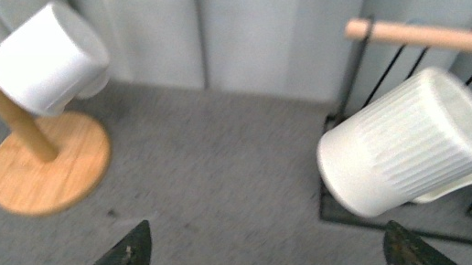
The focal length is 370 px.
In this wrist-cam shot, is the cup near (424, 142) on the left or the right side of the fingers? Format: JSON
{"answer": "right"}
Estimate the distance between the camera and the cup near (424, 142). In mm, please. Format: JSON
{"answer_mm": 227}
